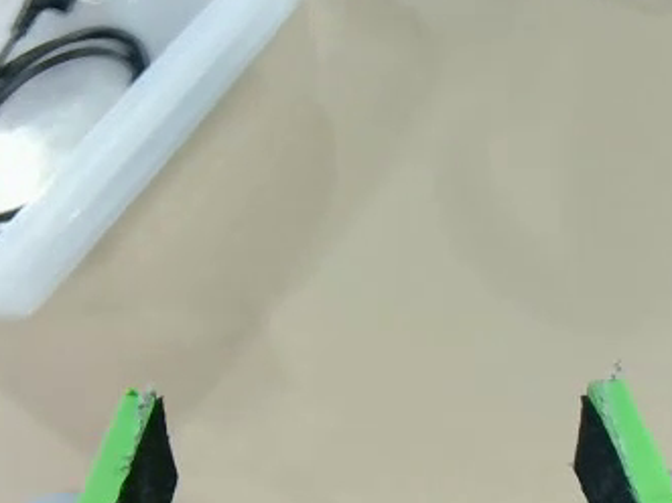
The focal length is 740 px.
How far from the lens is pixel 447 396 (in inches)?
15.79

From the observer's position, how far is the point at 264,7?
1.303 ft

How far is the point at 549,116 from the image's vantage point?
1.478ft

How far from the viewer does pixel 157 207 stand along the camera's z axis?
426mm

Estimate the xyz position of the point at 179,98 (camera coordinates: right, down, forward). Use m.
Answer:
(-0.080, -0.077, 0.364)

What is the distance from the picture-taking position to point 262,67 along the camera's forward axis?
45.4cm

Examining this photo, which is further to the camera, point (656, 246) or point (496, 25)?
point (496, 25)

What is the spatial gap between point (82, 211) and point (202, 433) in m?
0.135

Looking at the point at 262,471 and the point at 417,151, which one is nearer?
the point at 262,471

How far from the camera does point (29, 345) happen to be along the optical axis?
0.401m

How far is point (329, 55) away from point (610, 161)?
0.628ft

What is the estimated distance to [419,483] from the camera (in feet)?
1.270

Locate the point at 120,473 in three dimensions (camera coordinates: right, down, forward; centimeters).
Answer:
(-3.6, 3.7, 11.5)

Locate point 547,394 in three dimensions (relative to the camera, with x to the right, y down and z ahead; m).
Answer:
(0.119, 0.082, 0.402)

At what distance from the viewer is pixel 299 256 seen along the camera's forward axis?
0.421m

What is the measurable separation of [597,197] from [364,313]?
16.3cm

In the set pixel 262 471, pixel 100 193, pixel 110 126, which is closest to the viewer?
pixel 110 126

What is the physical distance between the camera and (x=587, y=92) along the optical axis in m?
0.456

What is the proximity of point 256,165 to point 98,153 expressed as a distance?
0.438ft

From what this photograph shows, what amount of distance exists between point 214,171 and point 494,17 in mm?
213

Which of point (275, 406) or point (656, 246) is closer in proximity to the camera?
point (275, 406)

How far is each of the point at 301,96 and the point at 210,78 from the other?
72 mm

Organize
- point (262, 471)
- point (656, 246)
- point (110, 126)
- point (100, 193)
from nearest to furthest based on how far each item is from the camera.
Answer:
point (110, 126)
point (100, 193)
point (262, 471)
point (656, 246)
